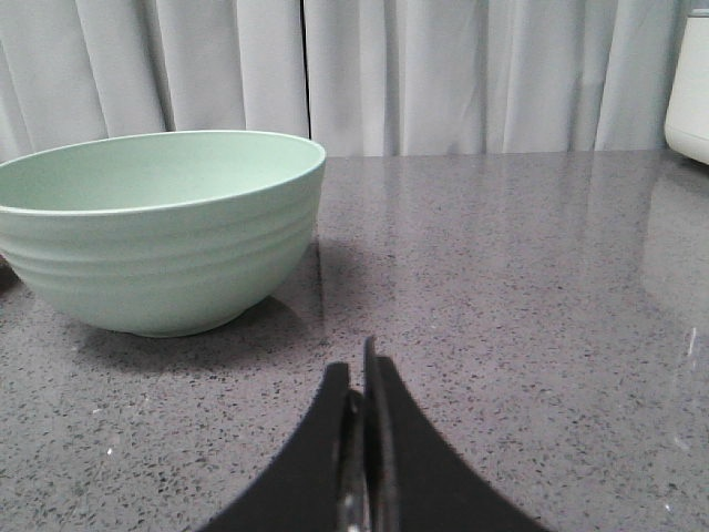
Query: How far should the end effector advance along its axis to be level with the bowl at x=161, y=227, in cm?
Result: Roughly 13.5 cm.
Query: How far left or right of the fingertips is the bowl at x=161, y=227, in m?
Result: Roughly 0.089 m to the left for the bowl at x=161, y=227.
